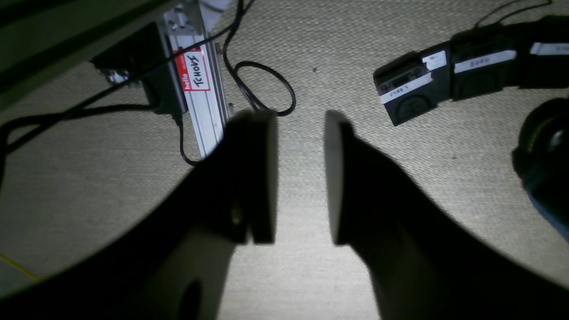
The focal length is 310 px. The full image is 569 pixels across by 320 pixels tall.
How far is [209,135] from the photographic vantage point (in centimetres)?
59.1

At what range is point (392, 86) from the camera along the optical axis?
1.701ft

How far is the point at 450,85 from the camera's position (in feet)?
1.695

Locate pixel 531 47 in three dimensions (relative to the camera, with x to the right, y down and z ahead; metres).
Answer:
(0.394, -0.179, 0.471)

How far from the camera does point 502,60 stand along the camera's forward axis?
48.8 centimetres

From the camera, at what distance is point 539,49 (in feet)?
1.538

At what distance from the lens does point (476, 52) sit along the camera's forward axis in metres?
0.485

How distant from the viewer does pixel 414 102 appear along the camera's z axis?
20.85 inches

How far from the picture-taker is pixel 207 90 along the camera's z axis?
54.0 centimetres

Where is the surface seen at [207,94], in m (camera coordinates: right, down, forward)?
(-0.132, -0.113, 0.544)

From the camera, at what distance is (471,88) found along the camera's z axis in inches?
20.43
